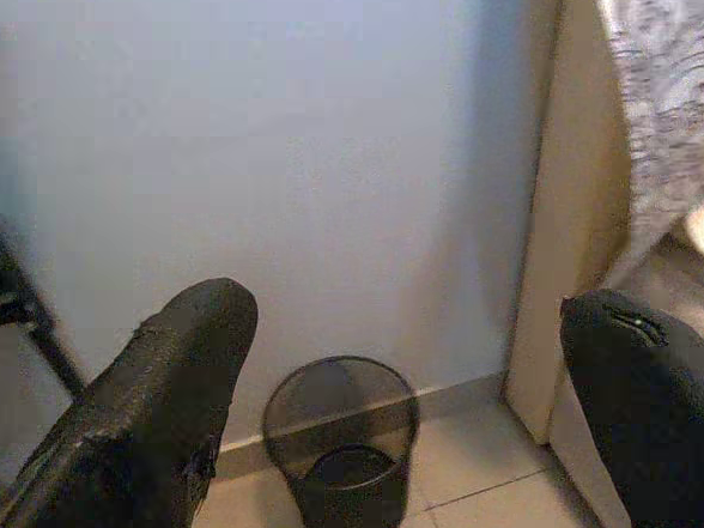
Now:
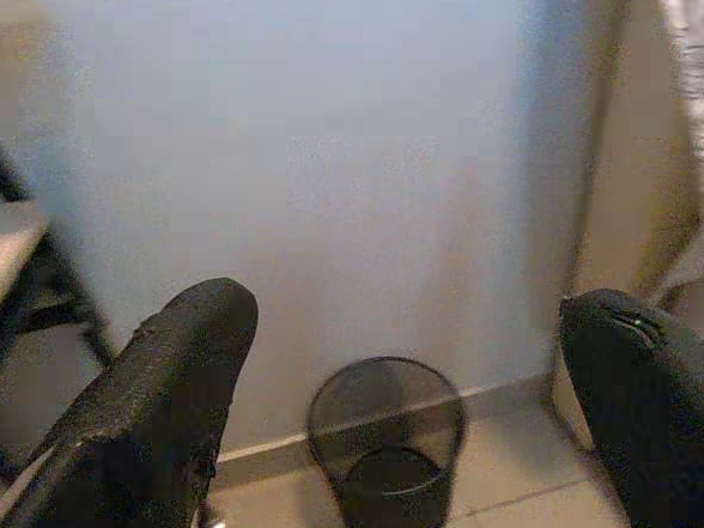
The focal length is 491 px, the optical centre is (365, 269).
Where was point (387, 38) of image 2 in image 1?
[335, 43]
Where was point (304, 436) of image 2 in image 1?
[262, 437]
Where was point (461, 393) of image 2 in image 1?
[419, 392]
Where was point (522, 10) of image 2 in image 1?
[465, 19]
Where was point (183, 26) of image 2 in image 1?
[132, 27]
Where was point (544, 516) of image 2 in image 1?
[498, 510]
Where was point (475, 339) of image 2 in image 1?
[431, 338]
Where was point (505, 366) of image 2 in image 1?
[462, 365]
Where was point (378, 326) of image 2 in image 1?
[335, 325]
